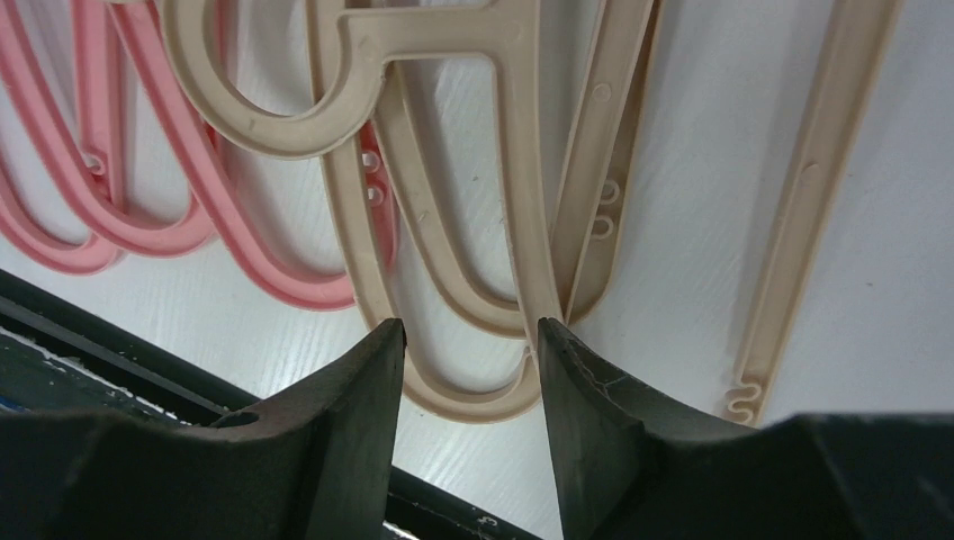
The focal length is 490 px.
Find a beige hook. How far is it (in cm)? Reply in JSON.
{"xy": [790, 270], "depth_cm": 19.0}
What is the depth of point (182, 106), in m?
0.197
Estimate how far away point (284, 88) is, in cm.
20.0
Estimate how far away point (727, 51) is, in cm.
16.5
